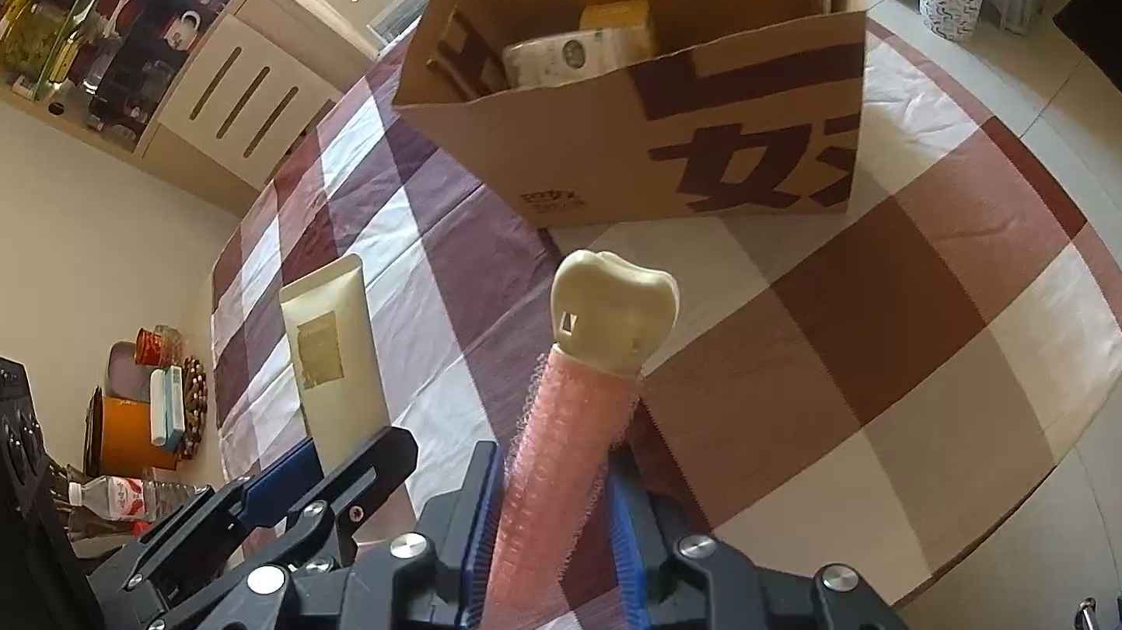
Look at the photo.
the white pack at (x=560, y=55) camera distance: 25.3 centimetres
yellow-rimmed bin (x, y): Yellow-rimmed bin not visible
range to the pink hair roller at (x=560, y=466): 11.1 centimetres
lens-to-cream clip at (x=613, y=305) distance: 10.0 centimetres
